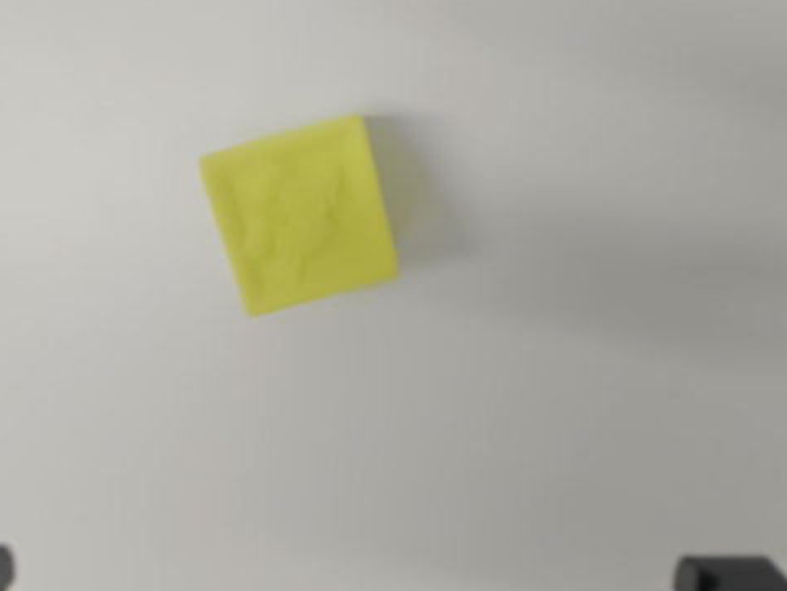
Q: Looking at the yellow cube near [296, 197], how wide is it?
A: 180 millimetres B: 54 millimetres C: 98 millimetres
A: B: 54 millimetres
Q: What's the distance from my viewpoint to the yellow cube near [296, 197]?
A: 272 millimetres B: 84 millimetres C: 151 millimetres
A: A: 272 millimetres
